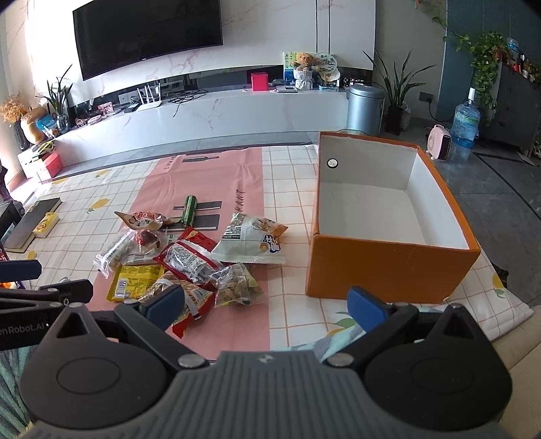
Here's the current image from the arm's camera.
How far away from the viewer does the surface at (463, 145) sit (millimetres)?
1728mm
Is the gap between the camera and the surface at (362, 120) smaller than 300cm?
Yes
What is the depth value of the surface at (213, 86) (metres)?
1.752m
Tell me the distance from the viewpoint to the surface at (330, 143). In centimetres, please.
47.0cm
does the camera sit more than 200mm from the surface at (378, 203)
Yes
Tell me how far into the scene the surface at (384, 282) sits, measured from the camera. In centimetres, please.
28.4cm
